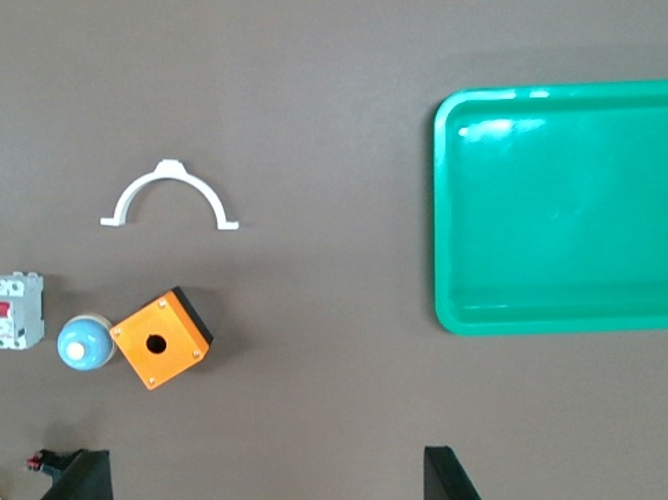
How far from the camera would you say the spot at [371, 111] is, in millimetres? 582
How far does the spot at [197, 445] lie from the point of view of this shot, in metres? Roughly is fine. 0.63
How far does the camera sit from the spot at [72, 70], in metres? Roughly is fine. 0.56
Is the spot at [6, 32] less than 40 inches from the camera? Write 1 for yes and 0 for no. 1
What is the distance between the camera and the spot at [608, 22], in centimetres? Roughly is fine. 58
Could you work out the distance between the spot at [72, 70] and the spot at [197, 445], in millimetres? 453
